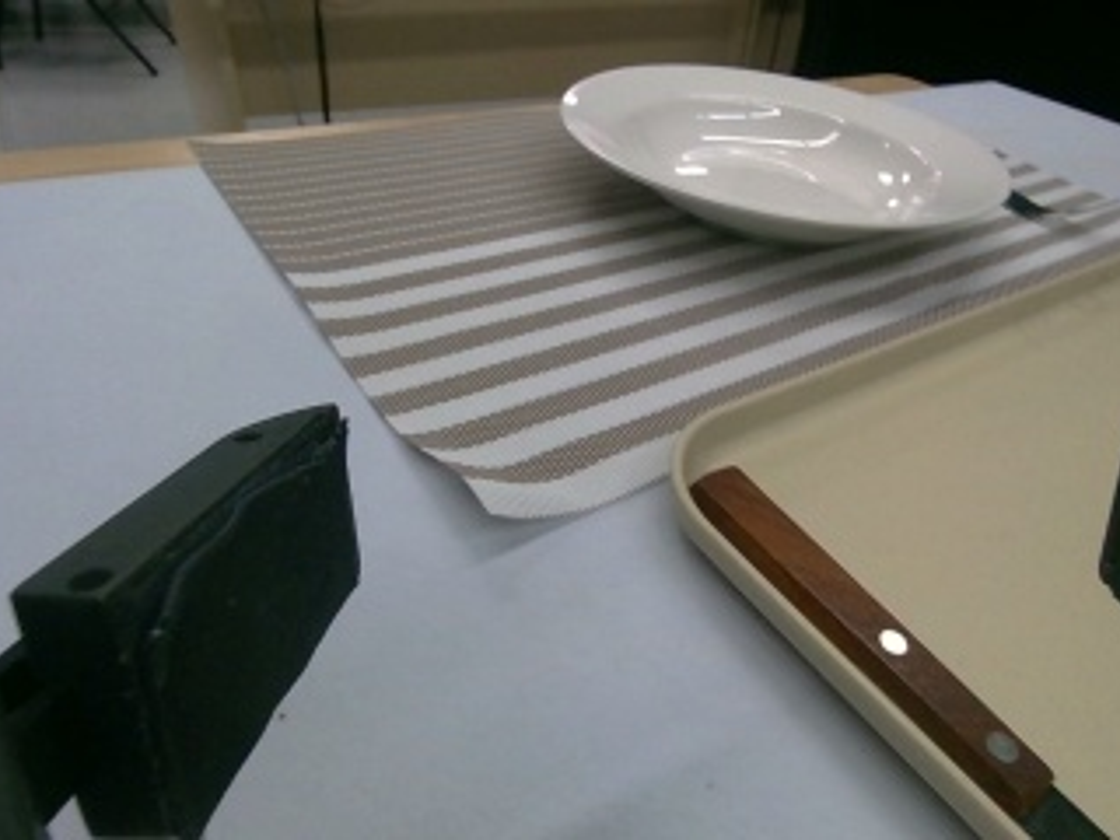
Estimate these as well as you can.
Q: Please tell me how long the wooden handle is. (Unit: centimetres)
A: 9.6
Q: camera to the placemat distance pls
(Unit: centimetres)
A: 27.3
Q: When you look at this photo, can you tell me which of the two, the wooden handle or the white deep plate, is positioned farther away from the camera that took it?
A: white deep plate
